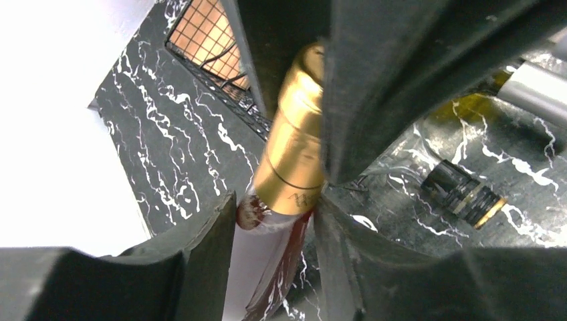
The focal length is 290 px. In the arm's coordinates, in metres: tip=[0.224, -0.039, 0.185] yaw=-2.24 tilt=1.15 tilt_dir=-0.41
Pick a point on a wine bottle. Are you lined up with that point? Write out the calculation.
Wine bottle: at (278, 202)
Going straight down, the gripper lands at: (273, 197)
Offset right in the image ≈ 0.016 m
Offset up in the image ≈ -0.004 m
Image right, in the arm's axes = (cos(yaw), sin(yaw)) = (cos(-2.24), sin(-2.24)) = (-0.620, -0.784)
Image up, in the arm's axes = (-sin(yaw), cos(yaw)) = (0.784, -0.620)
Move = offset right × image right + offset up × image up = 0.016 × (-0.620, -0.784) + (-0.004) × (0.784, -0.620) = (-0.013, -0.010) m
New position = tip + move = (0.224, -0.039) + (-0.013, -0.010) = (0.211, -0.049) m
Distance to move = √((-0.013)² + (-0.010)²) = 0.016 m
Lined up (within 0.02 m)? 0.016 < 0.02, so yes
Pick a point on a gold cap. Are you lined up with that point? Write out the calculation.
Gold cap: at (288, 176)
Going straight down, the gripper lands at: (273, 197)
Offset right in the image ≈ 0.026 m
Offset up in the image ≈ 0.004 m
Image right, in the arm's axes = (cos(yaw), sin(yaw)) = (cos(-2.24), sin(-2.24)) = (-0.620, -0.784)
Image up, in the arm's axes = (-sin(yaw), cos(yaw)) = (0.784, -0.620)
Move = offset right × image right + offset up × image up = 0.026 × (-0.620, -0.784) + 0.004 × (0.784, -0.620) = (-0.013, -0.023) m
New position = tip + move = (0.224, -0.039) + (-0.013, -0.023) = (0.211, -0.062) m
Distance to move = √((-0.013)² + (-0.023)²) = 0.026 m
Lined up (within 0.02 m)? 0.026 ≥ 0.02, so no
